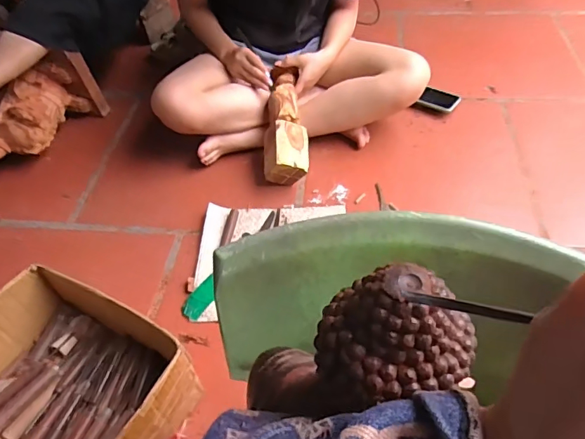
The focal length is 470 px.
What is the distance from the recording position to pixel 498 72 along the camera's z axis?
50.52 inches

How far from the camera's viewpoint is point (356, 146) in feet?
3.628

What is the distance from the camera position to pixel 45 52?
1071 mm

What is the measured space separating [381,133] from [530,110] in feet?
1.267

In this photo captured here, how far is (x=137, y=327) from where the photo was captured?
70.0 centimetres

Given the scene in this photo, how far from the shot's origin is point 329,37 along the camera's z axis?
1.152 m

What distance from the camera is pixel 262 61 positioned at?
1052mm

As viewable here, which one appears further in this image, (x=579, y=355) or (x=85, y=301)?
(x=85, y=301)

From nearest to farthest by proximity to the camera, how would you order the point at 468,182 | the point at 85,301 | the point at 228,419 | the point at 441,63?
the point at 228,419
the point at 85,301
the point at 468,182
the point at 441,63

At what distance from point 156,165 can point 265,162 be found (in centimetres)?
28.8

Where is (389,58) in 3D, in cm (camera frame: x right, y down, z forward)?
(21.9, -36.3, 105.1)

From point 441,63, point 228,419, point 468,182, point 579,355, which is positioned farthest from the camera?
point 441,63

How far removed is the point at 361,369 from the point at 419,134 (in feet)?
3.401

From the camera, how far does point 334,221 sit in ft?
1.167

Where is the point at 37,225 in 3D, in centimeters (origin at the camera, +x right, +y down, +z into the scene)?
(-55.1, 1.3, 100.9)

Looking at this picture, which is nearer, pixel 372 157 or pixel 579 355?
pixel 579 355

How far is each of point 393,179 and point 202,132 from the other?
43.5 cm

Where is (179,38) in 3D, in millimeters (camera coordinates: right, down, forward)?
(-337, -542, 1399)

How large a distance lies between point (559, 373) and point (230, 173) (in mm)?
1014

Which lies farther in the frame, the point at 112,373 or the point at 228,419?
the point at 112,373

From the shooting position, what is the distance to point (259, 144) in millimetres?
1099

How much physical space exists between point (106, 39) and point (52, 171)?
1.168ft

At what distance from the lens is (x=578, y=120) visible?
3.729 feet
